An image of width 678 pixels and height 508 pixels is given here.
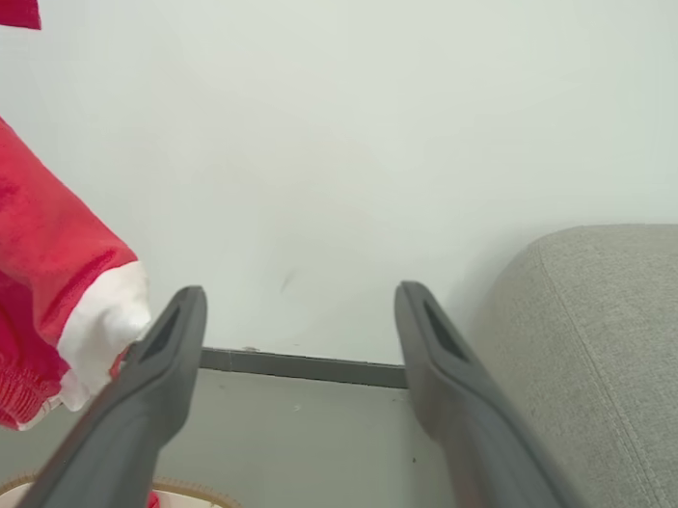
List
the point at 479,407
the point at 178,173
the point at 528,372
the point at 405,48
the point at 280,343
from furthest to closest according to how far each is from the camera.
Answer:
1. the point at 280,343
2. the point at 178,173
3. the point at 405,48
4. the point at 528,372
5. the point at 479,407

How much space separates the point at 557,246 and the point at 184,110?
0.428m

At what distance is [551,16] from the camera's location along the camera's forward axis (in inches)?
18.61

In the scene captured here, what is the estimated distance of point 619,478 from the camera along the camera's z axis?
11.44 inches

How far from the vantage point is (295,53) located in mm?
511

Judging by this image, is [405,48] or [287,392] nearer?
[405,48]

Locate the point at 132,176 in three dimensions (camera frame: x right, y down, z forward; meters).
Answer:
(-0.270, -0.103, 0.605)

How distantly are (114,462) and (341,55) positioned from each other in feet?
1.654

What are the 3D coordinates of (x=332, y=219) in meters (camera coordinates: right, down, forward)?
(-0.008, -0.044, 0.614)

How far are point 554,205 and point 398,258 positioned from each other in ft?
0.608

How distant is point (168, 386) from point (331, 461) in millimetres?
632

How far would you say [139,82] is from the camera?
1.771 ft

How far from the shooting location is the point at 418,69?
0.509m

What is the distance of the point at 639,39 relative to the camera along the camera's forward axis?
476mm

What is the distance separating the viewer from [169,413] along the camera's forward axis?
0.263 ft

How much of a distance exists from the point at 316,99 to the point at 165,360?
49.0 cm

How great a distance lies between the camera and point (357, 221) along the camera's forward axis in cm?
61.1

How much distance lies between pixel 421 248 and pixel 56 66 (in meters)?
0.499

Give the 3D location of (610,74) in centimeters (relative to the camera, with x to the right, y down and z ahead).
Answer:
(26.0, -17.1, 49.5)

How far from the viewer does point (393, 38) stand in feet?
1.624

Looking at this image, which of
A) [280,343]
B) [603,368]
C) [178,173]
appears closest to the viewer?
[603,368]

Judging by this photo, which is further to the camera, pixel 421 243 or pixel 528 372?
pixel 421 243

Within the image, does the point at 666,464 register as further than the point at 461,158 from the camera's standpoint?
No
